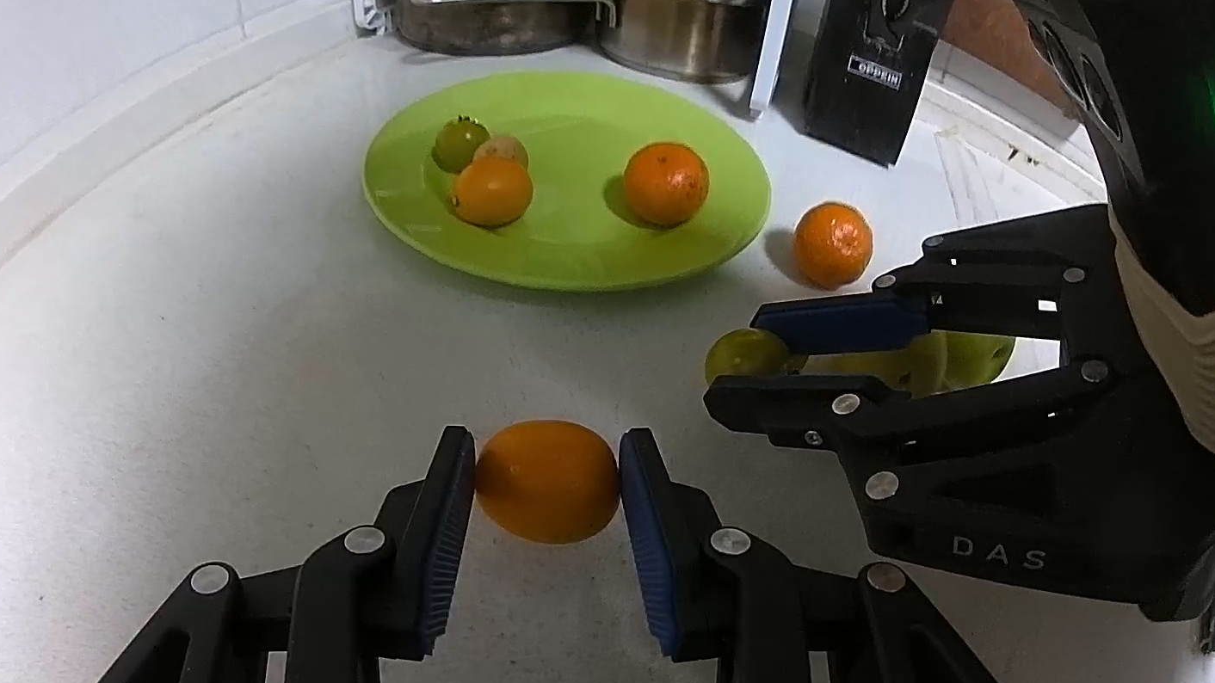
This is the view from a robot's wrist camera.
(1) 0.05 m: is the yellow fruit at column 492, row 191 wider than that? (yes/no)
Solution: no
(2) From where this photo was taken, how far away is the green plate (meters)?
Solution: 0.243 m
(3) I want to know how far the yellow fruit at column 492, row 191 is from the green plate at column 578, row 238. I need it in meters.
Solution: 0.045 m
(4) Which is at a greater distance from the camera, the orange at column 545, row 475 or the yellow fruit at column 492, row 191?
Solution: the yellow fruit
